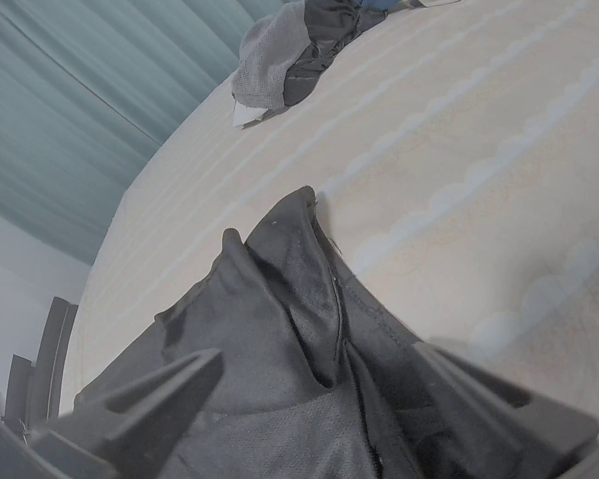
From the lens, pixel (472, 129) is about 13.1 cm away.
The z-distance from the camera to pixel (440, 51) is 18.6 cm.
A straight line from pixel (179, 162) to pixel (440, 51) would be 64.3 cm long.
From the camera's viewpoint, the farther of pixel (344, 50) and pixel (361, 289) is pixel (344, 50).
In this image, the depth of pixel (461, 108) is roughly 14.3 cm.
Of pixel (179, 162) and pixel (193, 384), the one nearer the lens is pixel (193, 384).
